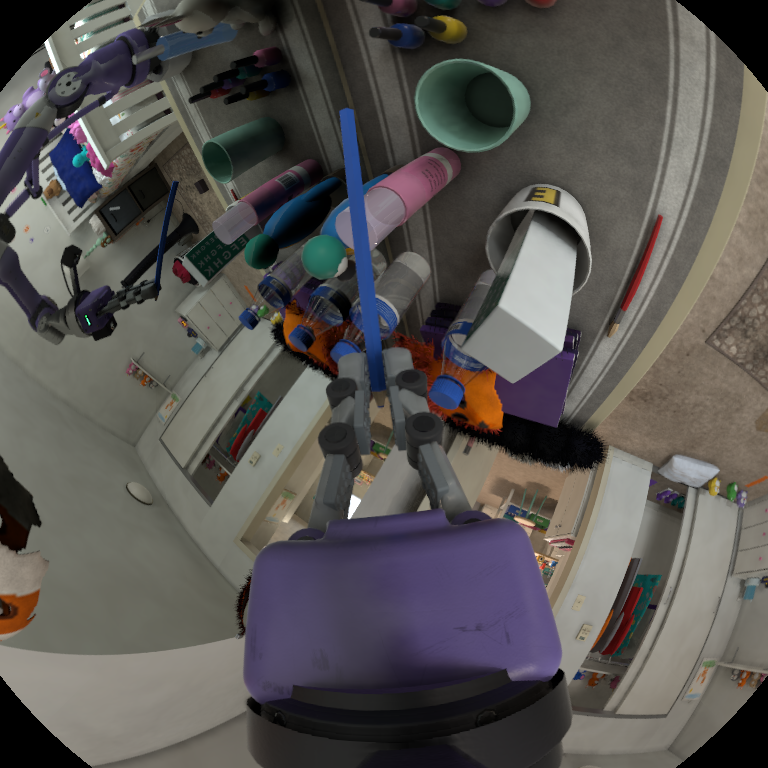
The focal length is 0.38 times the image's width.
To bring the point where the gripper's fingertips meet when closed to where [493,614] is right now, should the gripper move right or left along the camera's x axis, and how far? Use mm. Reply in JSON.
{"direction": "right", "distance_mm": 23}

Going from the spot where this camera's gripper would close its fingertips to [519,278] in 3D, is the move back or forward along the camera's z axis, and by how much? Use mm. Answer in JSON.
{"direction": "forward", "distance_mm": 35}

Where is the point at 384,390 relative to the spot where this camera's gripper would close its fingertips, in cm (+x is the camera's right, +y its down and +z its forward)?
(0.3, 0.4, 1.1)

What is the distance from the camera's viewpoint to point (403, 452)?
0.973m

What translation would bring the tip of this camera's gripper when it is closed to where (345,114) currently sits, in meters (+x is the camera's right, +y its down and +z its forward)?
(-0.017, -0.139, -0.026)

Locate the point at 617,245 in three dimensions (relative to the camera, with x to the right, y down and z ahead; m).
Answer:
(0.256, -0.152, 0.220)

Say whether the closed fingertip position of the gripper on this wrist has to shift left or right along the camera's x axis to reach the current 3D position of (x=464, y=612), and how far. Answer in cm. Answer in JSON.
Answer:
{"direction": "right", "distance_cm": 1.7}

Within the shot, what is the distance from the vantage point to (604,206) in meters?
0.197

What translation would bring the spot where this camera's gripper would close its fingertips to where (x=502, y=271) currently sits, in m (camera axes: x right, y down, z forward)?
(0.099, -0.091, 0.081)

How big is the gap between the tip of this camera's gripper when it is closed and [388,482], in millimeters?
889

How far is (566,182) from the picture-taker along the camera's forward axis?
8.03 inches

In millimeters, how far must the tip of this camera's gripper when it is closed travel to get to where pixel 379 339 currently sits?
21

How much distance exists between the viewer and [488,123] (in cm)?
19.3

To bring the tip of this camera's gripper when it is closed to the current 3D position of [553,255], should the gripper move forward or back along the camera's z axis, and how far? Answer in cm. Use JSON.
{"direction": "forward", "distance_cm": 5.4}

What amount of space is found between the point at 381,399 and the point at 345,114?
0.504ft

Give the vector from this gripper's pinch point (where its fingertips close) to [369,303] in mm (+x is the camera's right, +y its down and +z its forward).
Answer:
(-4, -36, -1)

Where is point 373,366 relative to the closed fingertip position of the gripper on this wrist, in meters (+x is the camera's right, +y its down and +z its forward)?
(-0.002, -0.008, 0.006)

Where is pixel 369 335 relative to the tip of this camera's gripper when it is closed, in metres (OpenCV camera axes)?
(-0.004, -0.022, 0.003)
